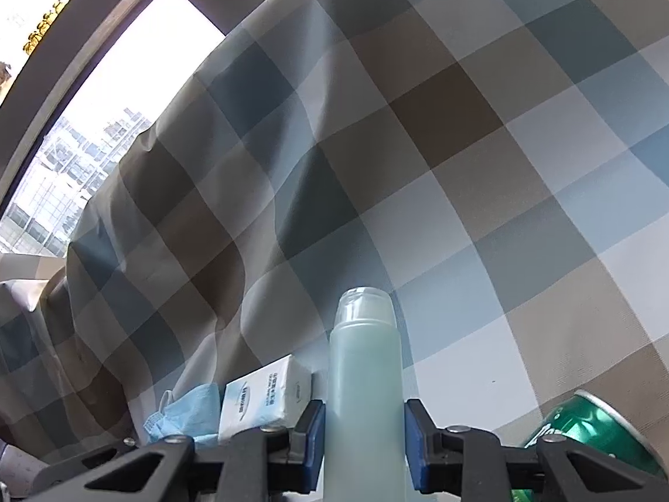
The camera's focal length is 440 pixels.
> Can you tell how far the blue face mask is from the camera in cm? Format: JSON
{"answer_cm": 30.6}
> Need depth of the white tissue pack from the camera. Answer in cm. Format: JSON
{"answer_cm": 28.1}
